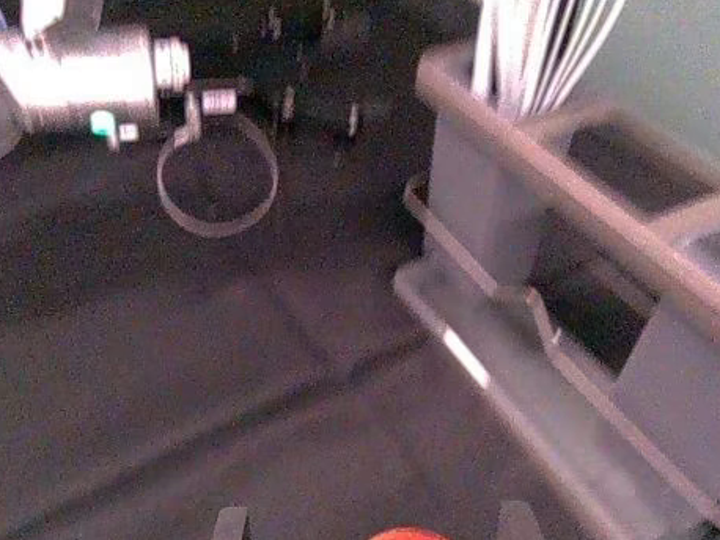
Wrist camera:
<question>Give me the range from the camera to the spot at 367,539. Use cm. Number only.</question>
<answer>30</answer>
<question>As seen in the photo, which lies farther from the camera: the spot at 255,253 or the spot at 604,518?</question>
<answer>spot at 255,253</answer>
<question>If you measured straight from the spot at 554,32 to the spot at 367,539 with a ruler, what would you get, in cm? Number only.</question>
<answer>26</answer>
<question>What is the distance between the camera and the spot at 629,164, in cm? Number only.</question>
<answer>26</answer>
<question>At what distance from the camera does the spot at 469,526 appear, in cm? Number only.</question>
<answer>31</answer>
<question>Depth of the spot at 554,32 from the viewer, in cm? Number only.</question>
<answer>29</answer>
<question>depth from camera for the spot at 483,361
Use cm. Number only.</question>
<answer>38</answer>
